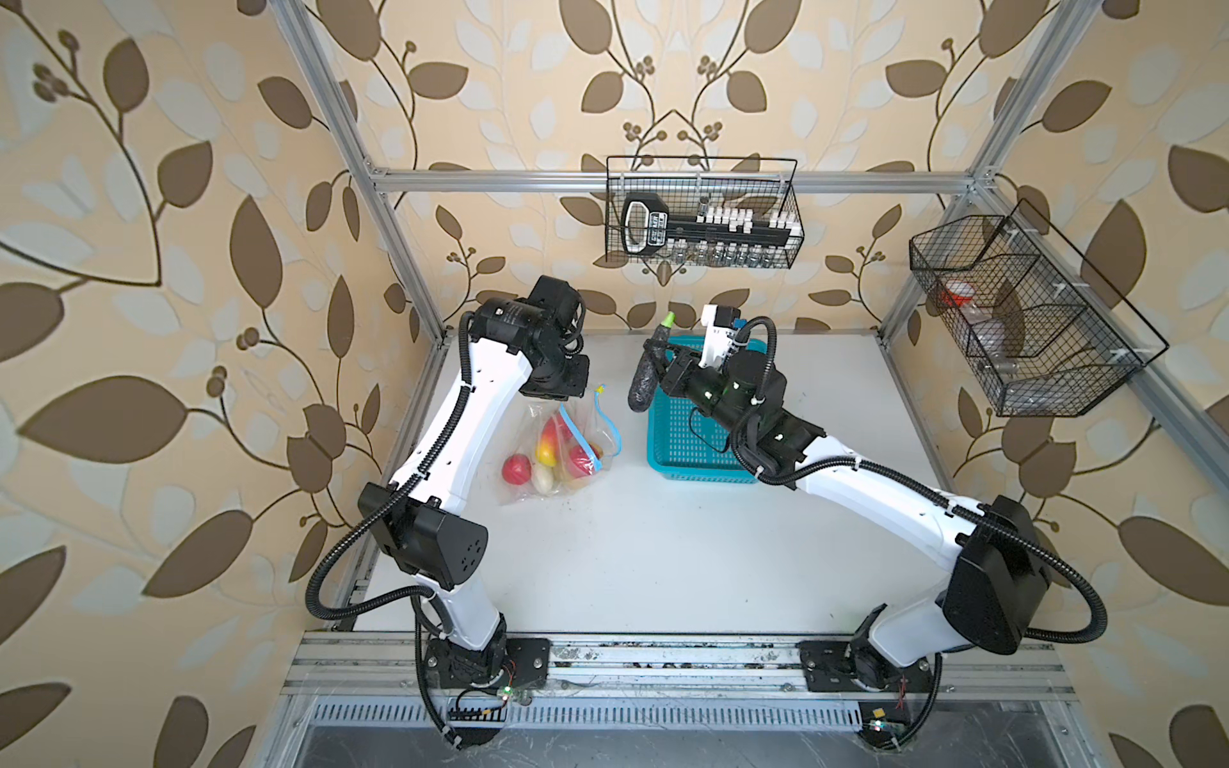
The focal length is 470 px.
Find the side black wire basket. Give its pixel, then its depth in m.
(1041, 333), 0.745 m
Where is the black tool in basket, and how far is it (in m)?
(645, 217), 0.836 m
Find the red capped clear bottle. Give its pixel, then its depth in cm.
(957, 294), 82.0 cm
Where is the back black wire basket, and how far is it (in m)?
(685, 210), 0.873 m
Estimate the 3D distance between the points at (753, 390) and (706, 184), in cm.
54.3
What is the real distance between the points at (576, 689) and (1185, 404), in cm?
89.2
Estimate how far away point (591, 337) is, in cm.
121.4
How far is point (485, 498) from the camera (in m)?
0.925
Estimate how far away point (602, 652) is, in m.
0.769
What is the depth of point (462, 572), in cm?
49.5
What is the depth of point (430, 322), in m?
1.212
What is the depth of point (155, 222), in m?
0.540
